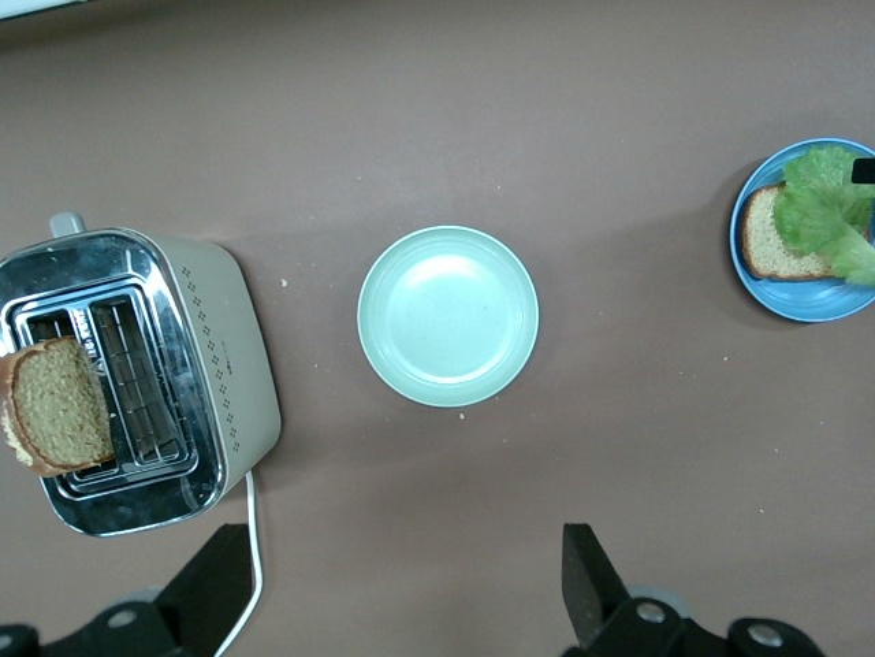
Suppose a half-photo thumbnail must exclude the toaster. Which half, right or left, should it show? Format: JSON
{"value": "right"}
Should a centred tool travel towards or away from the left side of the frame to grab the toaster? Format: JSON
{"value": "towards"}
